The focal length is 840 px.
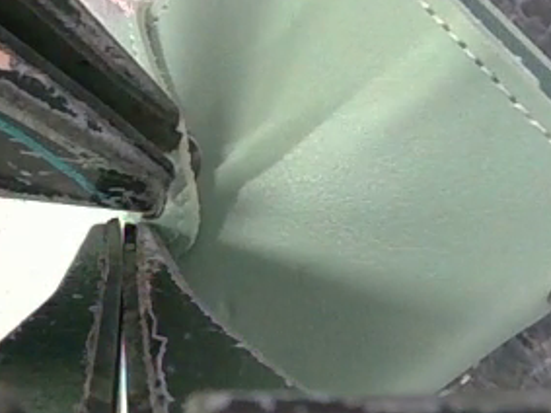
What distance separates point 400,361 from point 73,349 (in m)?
0.057

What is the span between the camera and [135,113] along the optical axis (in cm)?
12.5

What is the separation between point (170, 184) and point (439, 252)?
0.042 meters

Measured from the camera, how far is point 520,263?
11.7cm

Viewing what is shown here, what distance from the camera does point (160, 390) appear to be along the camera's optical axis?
7.7cm

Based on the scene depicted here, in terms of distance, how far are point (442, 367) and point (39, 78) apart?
0.229ft

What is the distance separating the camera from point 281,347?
0.139m

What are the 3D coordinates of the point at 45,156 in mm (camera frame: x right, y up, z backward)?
(-33, 7, -117)

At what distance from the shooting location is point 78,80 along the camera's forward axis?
0.383 feet

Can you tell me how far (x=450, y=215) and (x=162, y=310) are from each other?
0.142 ft

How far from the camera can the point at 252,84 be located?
0.439 feet

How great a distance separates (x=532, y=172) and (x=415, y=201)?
0.054 ft

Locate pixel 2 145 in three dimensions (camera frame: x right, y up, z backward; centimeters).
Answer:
(-3.9, 0.9, -11.5)

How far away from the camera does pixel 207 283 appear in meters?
0.143

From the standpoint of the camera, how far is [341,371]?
0.134m

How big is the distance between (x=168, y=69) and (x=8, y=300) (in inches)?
3.50

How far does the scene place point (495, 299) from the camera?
0.120 metres

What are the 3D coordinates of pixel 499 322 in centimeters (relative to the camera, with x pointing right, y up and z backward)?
(2.9, -1.5, -12.1)
